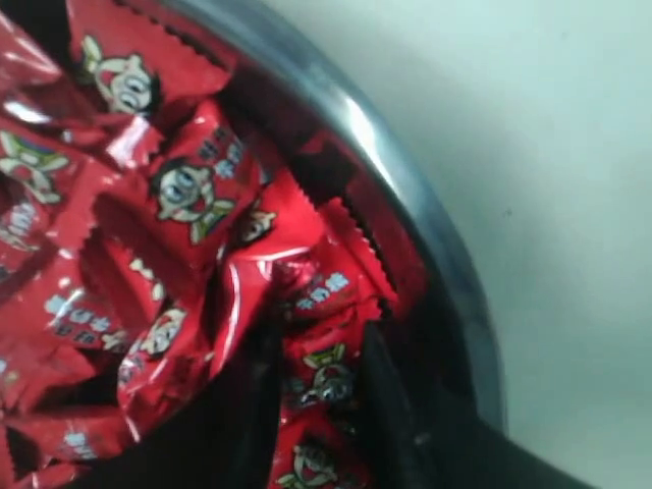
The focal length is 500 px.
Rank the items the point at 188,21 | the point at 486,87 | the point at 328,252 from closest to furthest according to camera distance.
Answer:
the point at 188,21, the point at 328,252, the point at 486,87

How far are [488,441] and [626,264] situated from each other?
0.328ft

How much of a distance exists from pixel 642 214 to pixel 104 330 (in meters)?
0.142

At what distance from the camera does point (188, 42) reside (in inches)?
3.54

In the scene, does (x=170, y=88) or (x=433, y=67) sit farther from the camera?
(x=433, y=67)

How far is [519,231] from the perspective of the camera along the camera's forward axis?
0.457 feet

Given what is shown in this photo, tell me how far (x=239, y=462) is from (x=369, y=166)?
5.3cm

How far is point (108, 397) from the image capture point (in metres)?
0.115

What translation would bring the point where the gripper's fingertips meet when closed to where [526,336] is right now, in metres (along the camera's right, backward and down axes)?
(0.060, -0.029, 0.002)

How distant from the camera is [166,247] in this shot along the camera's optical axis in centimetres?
9.8

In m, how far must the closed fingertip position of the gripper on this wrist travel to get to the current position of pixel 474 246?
0.053

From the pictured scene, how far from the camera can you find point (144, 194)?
0.093 m

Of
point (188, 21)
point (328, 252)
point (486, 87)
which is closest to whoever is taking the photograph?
point (188, 21)

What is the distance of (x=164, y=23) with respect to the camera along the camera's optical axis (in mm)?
88

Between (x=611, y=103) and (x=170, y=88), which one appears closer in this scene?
(x=170, y=88)

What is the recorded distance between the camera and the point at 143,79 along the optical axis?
0.302ft

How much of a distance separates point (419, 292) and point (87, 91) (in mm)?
75

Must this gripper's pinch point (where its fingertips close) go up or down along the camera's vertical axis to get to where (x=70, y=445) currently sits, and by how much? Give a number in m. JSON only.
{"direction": "down", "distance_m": 0.018}

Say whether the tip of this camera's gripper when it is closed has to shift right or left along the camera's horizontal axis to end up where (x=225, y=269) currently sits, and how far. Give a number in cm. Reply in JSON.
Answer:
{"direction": "left", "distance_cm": 2.0}

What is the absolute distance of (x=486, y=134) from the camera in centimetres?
13.1

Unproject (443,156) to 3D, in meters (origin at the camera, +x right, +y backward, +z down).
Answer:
(0.031, -0.131, -0.017)

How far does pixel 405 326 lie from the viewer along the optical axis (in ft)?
0.386

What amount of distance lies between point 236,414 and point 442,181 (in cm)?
8.2

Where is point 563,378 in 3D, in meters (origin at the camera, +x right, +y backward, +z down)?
(0.073, -0.155, 0.048)

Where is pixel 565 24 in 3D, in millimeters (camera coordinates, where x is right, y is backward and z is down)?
(59, -125, -49)

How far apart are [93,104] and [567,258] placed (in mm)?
126
